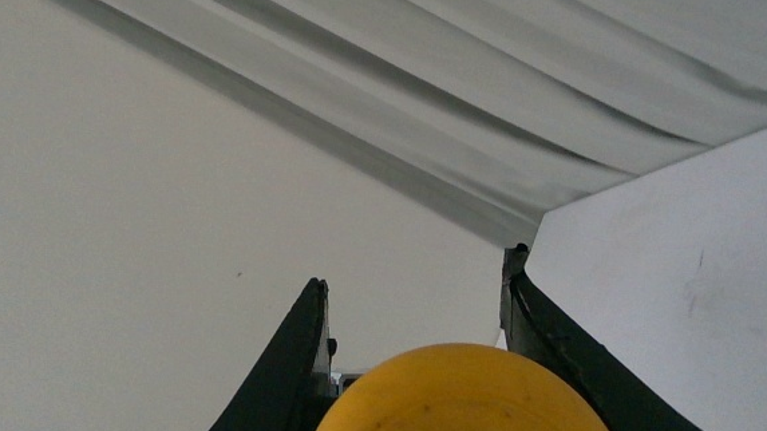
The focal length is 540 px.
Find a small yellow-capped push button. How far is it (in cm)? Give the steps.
Pixel: (445, 412)
Opposite edges: (328, 412), (593, 412)
Apparent size = 593 - 328 = 265 px
Actual size: about 3.1 cm
Distance = focal length * actual size / apparent size = 540 * 3.1 / 265 = 6.3 cm
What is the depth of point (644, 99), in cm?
52.9
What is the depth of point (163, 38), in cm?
86.3
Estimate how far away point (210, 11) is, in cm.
71.1
